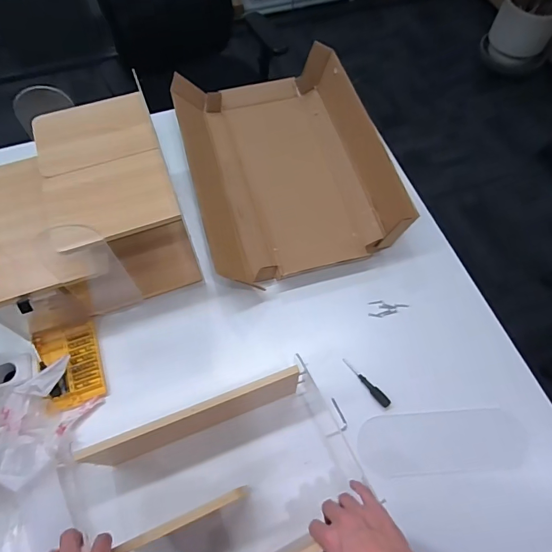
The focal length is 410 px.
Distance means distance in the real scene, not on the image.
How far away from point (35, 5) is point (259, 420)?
2363 mm

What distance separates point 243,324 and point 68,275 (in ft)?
1.079

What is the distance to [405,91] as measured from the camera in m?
2.235

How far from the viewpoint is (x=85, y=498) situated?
676mm

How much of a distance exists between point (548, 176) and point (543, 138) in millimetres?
214

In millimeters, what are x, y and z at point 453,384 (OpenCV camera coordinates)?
(334, 204, 766)

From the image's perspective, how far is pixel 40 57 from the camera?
2172mm

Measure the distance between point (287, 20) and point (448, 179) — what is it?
141.1 centimetres

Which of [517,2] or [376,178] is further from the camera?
[517,2]

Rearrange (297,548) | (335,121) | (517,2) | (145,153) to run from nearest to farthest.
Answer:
1. (297,548)
2. (145,153)
3. (335,121)
4. (517,2)

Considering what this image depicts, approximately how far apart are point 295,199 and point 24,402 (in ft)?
2.214

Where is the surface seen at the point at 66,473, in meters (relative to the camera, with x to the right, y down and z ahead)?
(-0.348, 0.328, 0.676)

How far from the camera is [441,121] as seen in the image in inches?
80.85

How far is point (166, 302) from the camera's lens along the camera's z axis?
0.842 metres

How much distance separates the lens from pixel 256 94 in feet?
3.534

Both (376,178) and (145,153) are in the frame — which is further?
(376,178)

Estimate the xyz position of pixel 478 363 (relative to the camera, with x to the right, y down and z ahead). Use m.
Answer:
(0.387, 0.168, 0.777)

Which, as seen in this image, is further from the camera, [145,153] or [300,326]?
[300,326]

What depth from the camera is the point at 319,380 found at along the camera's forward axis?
76.2cm

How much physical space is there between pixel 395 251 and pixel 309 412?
386 millimetres

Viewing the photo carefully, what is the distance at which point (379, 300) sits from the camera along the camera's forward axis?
83.9 cm

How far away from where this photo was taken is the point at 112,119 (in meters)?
0.702

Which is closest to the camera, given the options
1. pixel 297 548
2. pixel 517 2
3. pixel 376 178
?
pixel 297 548
